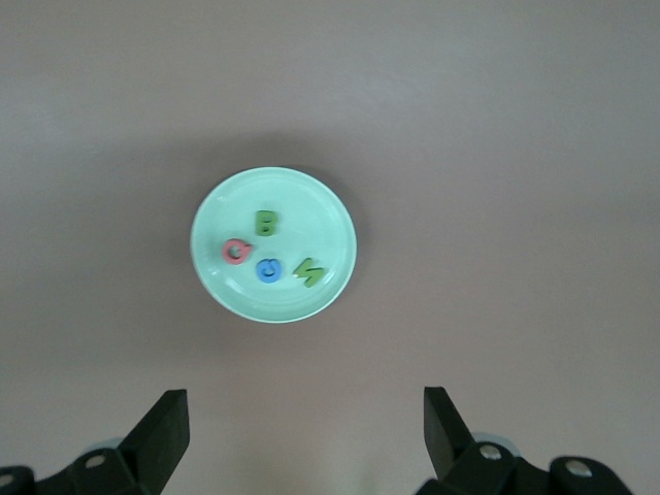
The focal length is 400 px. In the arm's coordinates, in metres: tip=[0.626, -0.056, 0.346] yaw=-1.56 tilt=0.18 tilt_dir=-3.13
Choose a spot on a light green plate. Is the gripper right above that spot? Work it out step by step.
Light green plate: pixel (312, 229)
Spot straight below the gripper: (320, 214)
Error right in the picture ~ -0.009 m
Error up in the picture ~ -0.018 m
Picture right, in the arm's axes = (cos(yaw), sin(yaw)) = (cos(-1.56), sin(-1.56)) = (0.011, -1.000)
Picture up, in the arm's axes = (-sin(yaw), cos(yaw)) = (1.000, 0.011)
Move = error right * picture right + error up * picture up = -0.009 * (0.011, -1.000) + (-0.018) * (1.000, 0.011) = (-0.018, 0.009) m
Goal = tip + move = (0.626, -0.056) + (-0.018, 0.009) = (0.608, -0.047) m
Distance to move = sqrt((-0.018)**2 + 0.009**2) = 0.02012 m
Lined up (within 0.02 m)? 0.02012 >= 0.02, so no
